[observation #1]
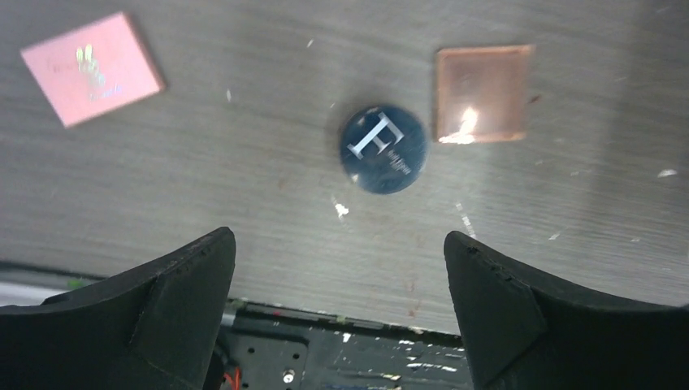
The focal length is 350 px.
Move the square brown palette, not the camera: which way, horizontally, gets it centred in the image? Left.
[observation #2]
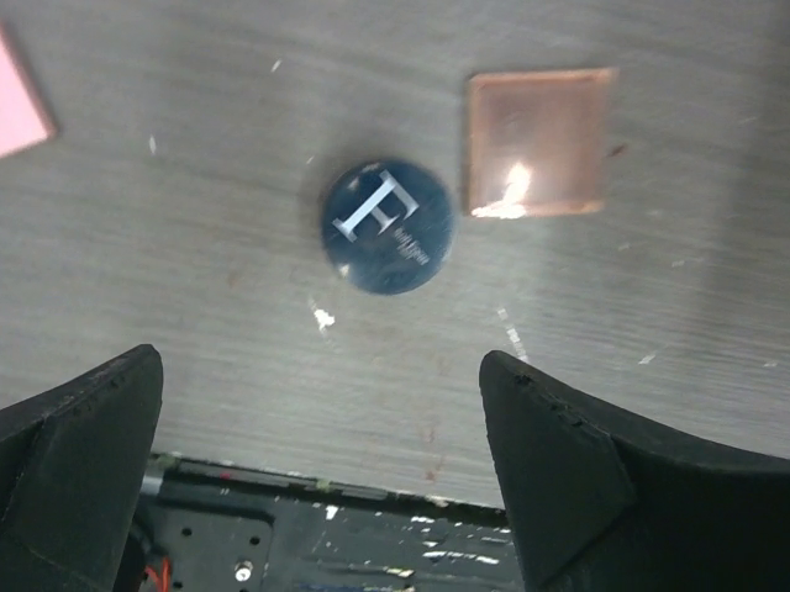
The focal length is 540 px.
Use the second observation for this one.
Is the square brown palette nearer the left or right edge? Right.
